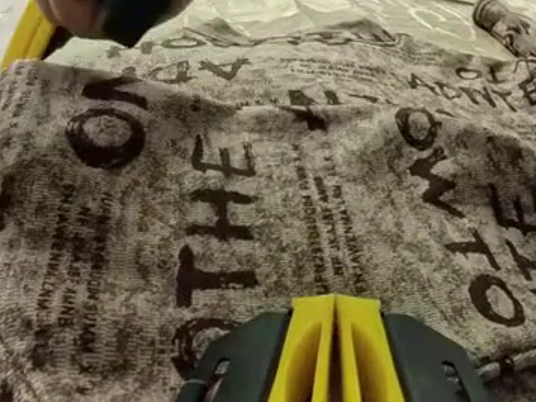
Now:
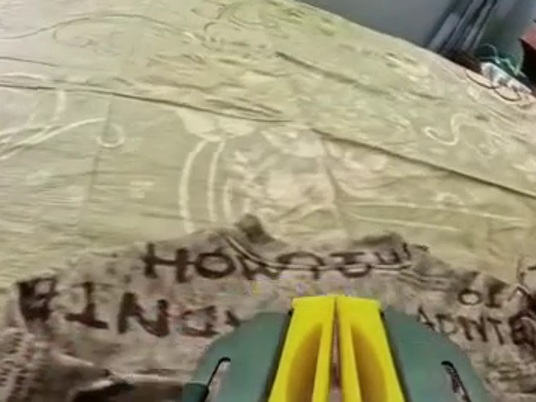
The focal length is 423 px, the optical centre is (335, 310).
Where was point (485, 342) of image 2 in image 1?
[493, 112]
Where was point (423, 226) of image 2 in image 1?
[402, 27]
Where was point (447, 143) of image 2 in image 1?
out of view
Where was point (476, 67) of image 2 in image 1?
out of view
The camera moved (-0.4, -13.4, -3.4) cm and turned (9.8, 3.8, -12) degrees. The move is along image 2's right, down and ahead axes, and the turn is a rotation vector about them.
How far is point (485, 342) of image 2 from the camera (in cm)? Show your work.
Same point in image 1: (493, 112)
Lens distortion: too large to triangulate
Depth: about 43.6 cm
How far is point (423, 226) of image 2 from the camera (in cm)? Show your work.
Same point in image 1: (402, 27)
Lens distortion: too large to triangulate
Depth: about 54.0 cm
